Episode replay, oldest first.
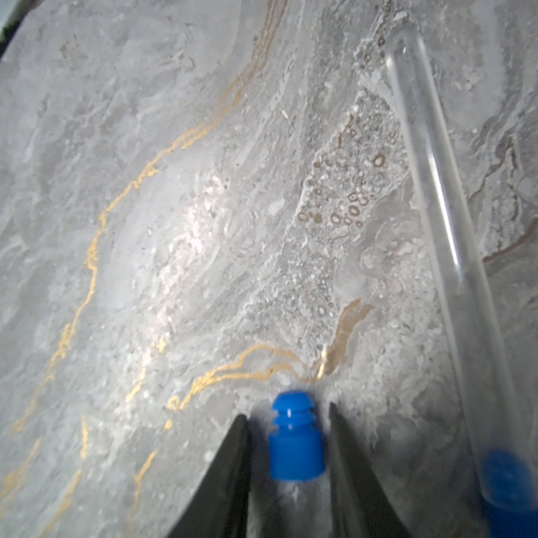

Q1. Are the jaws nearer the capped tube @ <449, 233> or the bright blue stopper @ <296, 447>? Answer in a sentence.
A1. Of the two candidates, the capped tube @ <449, 233> and the bright blue stopper @ <296, 447>, the one nearest the TCP is the bright blue stopper.

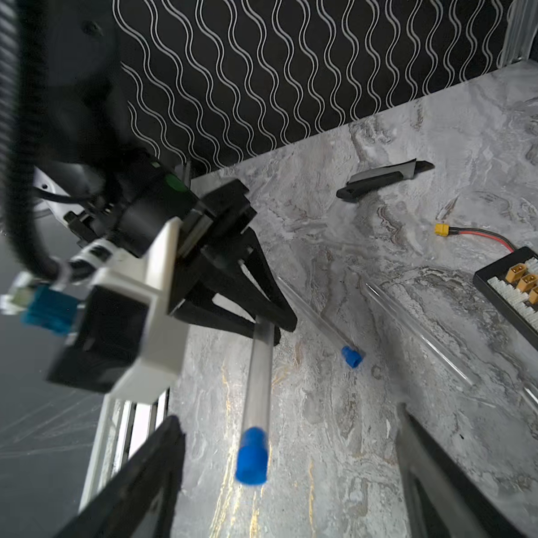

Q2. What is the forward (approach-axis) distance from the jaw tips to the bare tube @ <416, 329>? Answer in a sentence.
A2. The bare tube @ <416, 329> lies ahead of the gripper tips, along the gripper axis, by 20.0 cm.

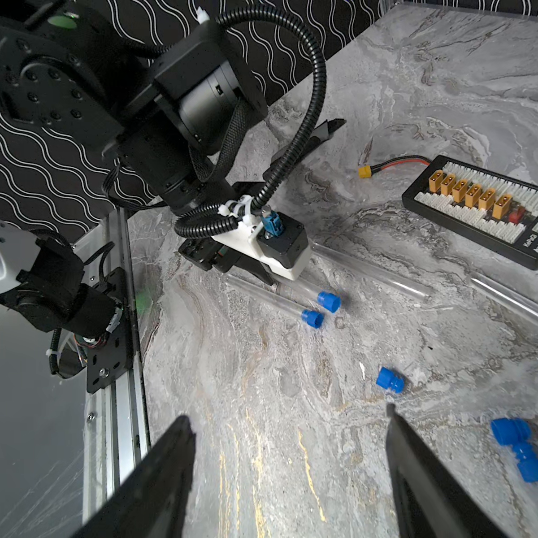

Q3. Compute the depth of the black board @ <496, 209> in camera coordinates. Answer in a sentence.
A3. In this image, the depth of the black board @ <496, 209> is roughly 28.5 cm.

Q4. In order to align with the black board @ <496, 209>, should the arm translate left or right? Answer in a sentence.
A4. Measured against the claw, the black board @ <496, 209> lies right.

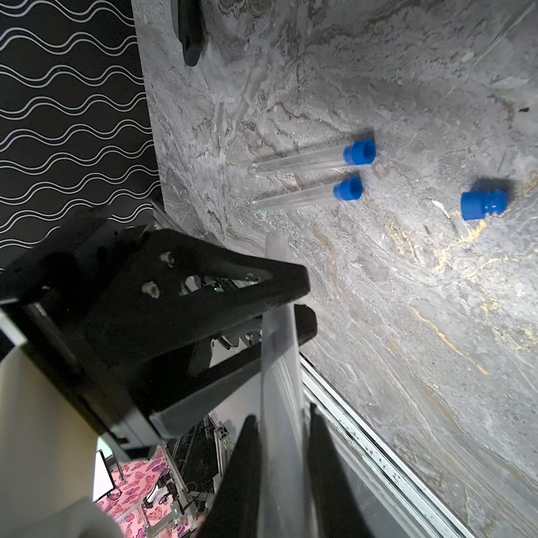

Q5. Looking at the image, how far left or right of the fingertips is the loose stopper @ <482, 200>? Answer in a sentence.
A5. Measured sideways from the fingers, the position of the loose stopper @ <482, 200> is 10.4 cm to the right.

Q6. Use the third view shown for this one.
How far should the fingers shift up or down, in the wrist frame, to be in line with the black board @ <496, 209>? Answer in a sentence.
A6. The vertical component of the black board @ <496, 209>'s offset from the gripper axis, in the wrist image, is 0.4 cm up.

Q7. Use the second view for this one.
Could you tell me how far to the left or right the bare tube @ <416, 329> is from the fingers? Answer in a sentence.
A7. The lateral offset of the bare tube @ <416, 329> from the gripper fingertips is 13.0 cm to the right.

